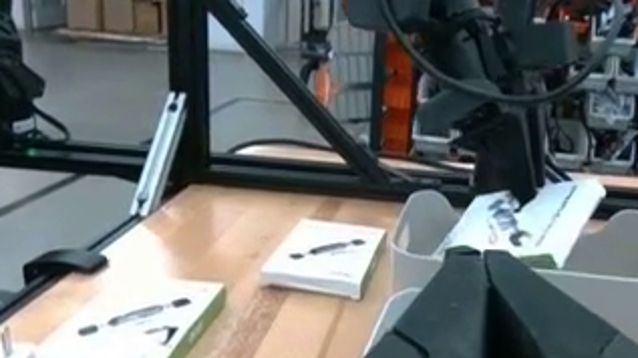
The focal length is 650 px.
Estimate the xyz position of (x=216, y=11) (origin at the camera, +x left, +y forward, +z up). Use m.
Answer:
(0.108, 0.724, 0.183)

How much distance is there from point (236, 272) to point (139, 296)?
3.66 inches

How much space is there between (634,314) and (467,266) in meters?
0.34

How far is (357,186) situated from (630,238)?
33.6 cm

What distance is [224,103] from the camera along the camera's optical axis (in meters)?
3.90

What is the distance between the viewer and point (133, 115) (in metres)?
3.68

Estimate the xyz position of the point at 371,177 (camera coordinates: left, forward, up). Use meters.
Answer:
(-0.063, 0.751, 0.001)

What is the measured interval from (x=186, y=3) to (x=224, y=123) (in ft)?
9.62

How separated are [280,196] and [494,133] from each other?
0.33 meters

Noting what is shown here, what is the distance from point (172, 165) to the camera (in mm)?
760

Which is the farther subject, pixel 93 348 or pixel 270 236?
pixel 270 236

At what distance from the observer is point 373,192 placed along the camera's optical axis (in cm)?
74.3

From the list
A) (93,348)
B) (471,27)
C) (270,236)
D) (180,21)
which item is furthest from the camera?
(180,21)

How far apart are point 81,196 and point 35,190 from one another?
23.0cm

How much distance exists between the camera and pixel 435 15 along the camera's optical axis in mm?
462

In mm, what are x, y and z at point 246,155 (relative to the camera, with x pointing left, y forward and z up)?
(86, 825, 29)

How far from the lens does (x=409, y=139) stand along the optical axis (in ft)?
8.47

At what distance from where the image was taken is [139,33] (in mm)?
5334

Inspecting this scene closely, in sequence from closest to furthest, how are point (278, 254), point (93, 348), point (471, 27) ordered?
point (93, 348) < point (471, 27) < point (278, 254)

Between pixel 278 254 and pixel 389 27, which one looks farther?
pixel 278 254

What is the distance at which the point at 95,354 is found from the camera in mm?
423

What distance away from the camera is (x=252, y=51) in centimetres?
73.3

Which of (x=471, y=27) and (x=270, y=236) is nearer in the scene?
(x=471, y=27)
